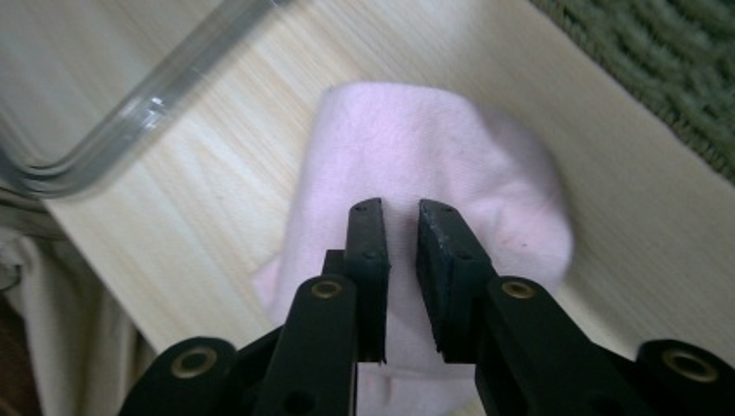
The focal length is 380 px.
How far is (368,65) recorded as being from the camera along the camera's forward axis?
13.9cm

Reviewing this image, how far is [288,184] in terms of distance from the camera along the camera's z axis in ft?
0.464

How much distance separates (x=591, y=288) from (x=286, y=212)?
4.32 inches

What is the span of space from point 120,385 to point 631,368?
0.704 ft

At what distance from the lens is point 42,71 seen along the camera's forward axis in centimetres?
15.8

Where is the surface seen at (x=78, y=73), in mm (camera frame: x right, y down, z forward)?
(-120, -56, 155)

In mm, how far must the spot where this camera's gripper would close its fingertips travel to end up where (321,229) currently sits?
23

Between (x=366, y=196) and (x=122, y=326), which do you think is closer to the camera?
(x=366, y=196)

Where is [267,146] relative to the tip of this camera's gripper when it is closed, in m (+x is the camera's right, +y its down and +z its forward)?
(-0.046, -0.030, 0.031)

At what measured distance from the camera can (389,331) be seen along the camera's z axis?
0.110 meters

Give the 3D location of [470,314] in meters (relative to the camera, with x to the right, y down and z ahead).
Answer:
(0.021, 0.022, 0.075)

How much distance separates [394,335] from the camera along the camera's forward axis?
0.109 metres

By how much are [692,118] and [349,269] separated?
114 millimetres

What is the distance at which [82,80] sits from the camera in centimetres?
15.5

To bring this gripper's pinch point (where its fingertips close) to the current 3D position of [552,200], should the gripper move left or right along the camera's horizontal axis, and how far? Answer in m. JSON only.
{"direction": "right", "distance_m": 0.046}

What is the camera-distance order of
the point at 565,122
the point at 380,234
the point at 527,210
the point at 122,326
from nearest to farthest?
the point at 380,234
the point at 527,210
the point at 565,122
the point at 122,326

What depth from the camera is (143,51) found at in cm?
15.2

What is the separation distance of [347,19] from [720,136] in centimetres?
12.5

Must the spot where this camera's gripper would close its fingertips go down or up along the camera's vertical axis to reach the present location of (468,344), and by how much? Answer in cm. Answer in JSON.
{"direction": "down", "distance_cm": 2.1}

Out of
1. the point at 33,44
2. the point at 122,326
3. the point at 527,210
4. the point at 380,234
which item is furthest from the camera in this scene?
the point at 122,326

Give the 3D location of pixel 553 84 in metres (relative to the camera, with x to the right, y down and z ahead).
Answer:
(0.065, -0.043, 0.131)

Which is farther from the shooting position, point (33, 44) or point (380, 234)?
point (33, 44)

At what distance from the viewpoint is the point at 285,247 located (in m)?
0.131

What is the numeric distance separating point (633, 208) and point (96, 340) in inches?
9.66

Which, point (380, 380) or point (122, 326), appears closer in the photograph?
point (380, 380)

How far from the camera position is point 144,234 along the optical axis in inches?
5.84

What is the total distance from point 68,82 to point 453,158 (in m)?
0.161
